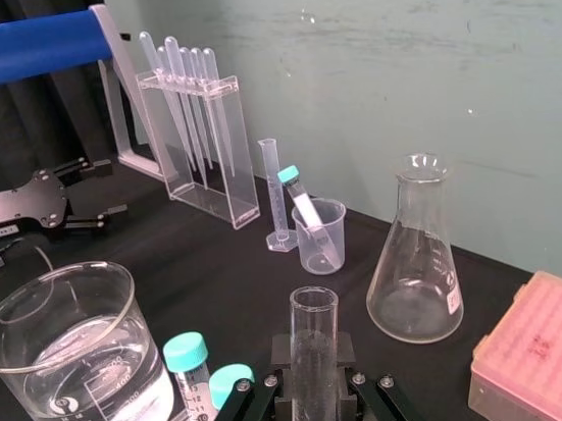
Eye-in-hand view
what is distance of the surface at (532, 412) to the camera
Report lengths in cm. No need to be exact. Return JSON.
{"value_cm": 25}

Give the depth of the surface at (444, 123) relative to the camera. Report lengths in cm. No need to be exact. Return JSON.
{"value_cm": 67}

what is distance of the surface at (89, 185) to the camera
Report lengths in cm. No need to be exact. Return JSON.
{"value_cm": 74}

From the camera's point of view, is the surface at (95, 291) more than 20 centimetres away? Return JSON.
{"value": true}

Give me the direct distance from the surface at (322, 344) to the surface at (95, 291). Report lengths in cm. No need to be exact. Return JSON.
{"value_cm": 22}

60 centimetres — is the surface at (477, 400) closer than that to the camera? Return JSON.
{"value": true}

